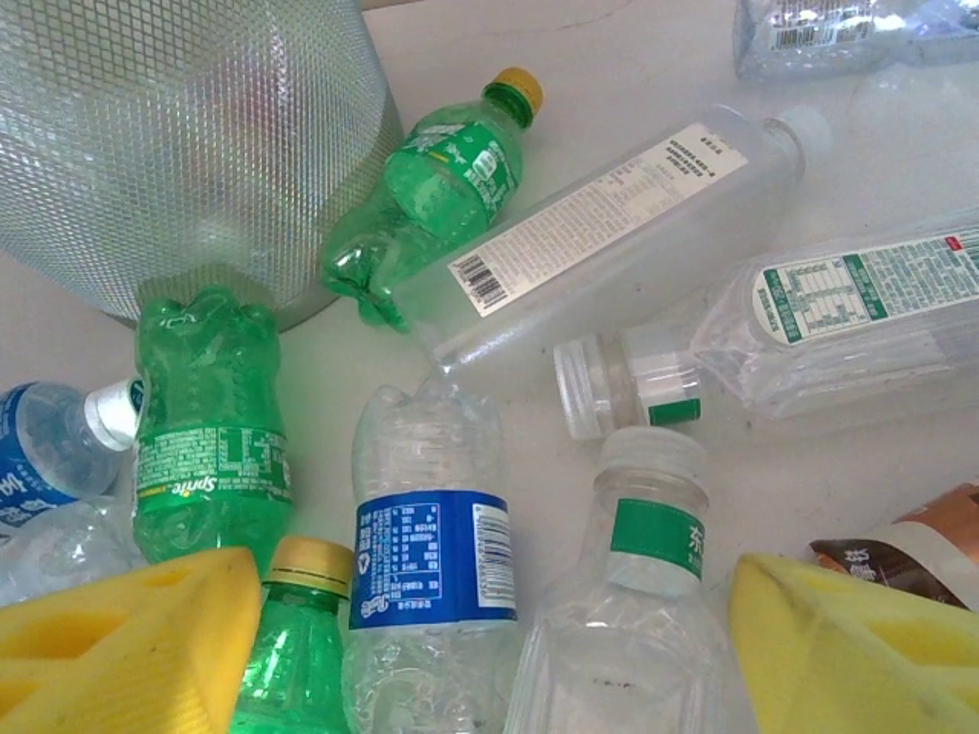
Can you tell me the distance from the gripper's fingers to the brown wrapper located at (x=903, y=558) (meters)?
0.145 meters
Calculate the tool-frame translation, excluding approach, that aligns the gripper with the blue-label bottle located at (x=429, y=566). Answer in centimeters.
Left: 2.0 centimeters / down: 6.9 centimeters
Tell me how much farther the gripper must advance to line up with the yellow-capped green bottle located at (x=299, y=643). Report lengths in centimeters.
6.9 centimeters
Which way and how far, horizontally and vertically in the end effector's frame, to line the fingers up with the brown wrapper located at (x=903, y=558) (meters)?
Right: 0.119 meters / down: 0.055 meters
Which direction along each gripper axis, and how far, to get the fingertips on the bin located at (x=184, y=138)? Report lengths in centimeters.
Left: 11.8 centimeters / up: 4.8 centimeters / forward: 17.1 centimeters
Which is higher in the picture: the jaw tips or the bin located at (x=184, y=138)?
The bin located at (x=184, y=138)
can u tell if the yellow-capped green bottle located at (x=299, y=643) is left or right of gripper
Left
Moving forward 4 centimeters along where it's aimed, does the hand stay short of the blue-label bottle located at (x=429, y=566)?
Yes
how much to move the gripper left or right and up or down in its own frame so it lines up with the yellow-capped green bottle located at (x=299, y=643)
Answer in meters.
Left: 0.065 meters / down: 0.102 meters
